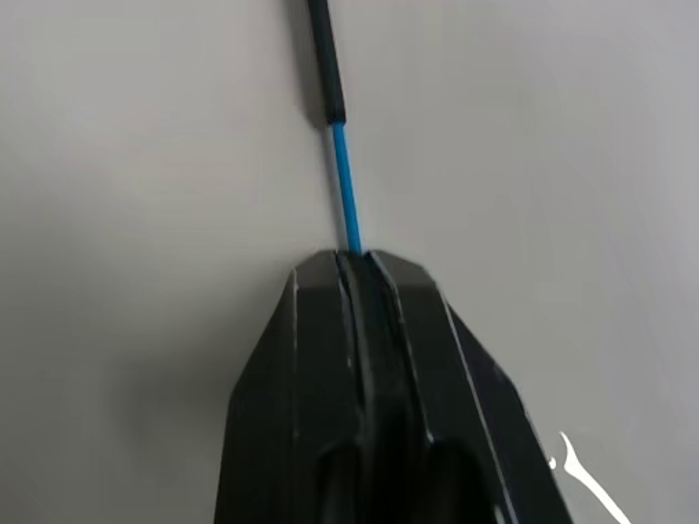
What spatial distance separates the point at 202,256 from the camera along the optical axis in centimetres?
10.2

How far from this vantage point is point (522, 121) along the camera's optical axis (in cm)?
11.4

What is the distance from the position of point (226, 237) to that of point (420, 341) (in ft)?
0.168

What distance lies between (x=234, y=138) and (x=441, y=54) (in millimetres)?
46

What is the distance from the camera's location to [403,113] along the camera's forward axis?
11.0 centimetres

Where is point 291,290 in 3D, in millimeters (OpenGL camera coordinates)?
(-8, -4, -73)

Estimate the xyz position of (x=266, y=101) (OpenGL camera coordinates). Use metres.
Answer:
(-0.016, 0.031, -0.104)

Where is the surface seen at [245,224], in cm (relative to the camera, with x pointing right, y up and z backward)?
(-2.0, 0.7, -10.3)

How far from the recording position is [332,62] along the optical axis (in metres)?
0.101

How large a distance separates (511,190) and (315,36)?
5.0cm

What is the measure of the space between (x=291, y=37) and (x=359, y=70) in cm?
1.5

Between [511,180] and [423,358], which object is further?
[511,180]

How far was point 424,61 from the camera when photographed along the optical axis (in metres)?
0.111

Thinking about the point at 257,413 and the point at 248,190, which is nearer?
the point at 257,413

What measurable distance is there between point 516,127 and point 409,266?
0.160 feet

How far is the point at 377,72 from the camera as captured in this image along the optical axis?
4.31 inches

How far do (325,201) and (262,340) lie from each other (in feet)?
0.141

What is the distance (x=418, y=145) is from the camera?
11.0cm

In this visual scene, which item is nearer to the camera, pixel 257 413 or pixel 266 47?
pixel 257 413

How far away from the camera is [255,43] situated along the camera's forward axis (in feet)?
0.341

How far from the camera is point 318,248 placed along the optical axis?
0.343 ft
